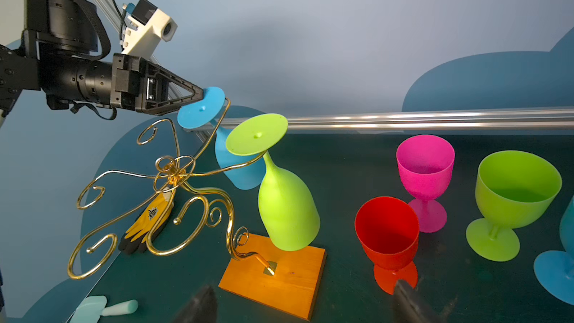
Relative to the pink goblet at [425, 153], the gripper is on the left.
Which way the pink goblet at [425, 153] moves to reach the green goblet at [518, 180], left or right in the image: right.
